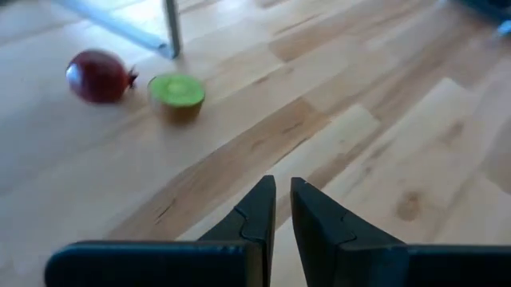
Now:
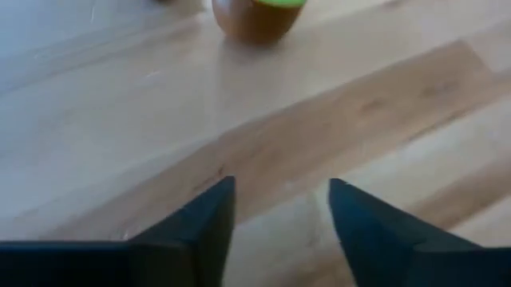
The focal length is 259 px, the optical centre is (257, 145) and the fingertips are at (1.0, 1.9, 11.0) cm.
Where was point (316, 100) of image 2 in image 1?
[223, 148]
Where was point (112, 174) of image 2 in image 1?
[108, 218]
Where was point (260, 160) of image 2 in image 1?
[196, 190]
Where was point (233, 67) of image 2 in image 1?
[169, 139]
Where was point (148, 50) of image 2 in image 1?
[113, 139]
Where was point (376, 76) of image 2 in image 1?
[256, 127]
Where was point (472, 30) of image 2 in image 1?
[306, 90]
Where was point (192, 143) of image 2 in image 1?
[153, 189]
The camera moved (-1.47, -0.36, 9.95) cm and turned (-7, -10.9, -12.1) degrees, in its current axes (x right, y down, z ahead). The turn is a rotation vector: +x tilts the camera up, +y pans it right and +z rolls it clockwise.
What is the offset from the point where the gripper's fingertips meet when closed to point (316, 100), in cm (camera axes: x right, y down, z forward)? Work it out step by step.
Match in image 1: (223, 148)
Lens distortion: small
With the camera's turn undone = (223, 148) rotated by (7, 10.9, 12.1) degrees = (276, 114)
Shift in x = 276 - 316 = -40 px
Pixels from centre = 276 - 257 = 19 px
Depth = (focal length × move right - pixels from centre × move ahead) / shift = (259 × (-1.47) - 19 × 9.95) / (-40) = (-380.73 - 189.05) / (-40) = -569.78 / (-40) = 14.2 cm
Right of the camera = (x - centre x) × depth / focal length = (316 - 257) × 14.2 / 259 = 3.2 cm
Down from the camera = (y - centre y) × depth / focal length = (100 - 145) × 14.2 / 259 = -2.5 cm
From the fingertips = (right, down, depth) - fingertips = (3.2, -2.5, 14.2) - (1.0, 1.9, 11.0) = (2.2, -4.4, 3.2) cm
Would closing now pinch that exact spot? no
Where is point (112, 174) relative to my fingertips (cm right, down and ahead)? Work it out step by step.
Match in image 1: (108, 218)
Lens distortion: small
With the camera's turn undone = (108, 218) rotated by (7, 10.9, 12.1) degrees = (162, 156)
Shift in x = 162 - 112 = 50 px
Pixels from centre = 162 - 257 = -95 px
Depth = (focal length × move right - pixels from centre × move ahead) / shift = (259 × (-1.47) - (-95) × 9.95) / 50 = (-380.73 - (-945.25)) / 50 = 564.52 / 50 = 11.3 cm
Right of the camera = (x - centre x) × depth / focal length = (112 - 257) × 11.3 / 259 = -6.3 cm
Down from the camera = (y - centre y) × depth / focal length = (174 - 145) × 11.3 / 259 = 1.3 cm
From the fingertips = (right, down, depth) - fingertips = (-6.3, 1.3, 11.3) - (1.0, 1.9, 11.0) = (-7.3, -0.6, 0.3) cm
Would closing now pinch that exact spot? no
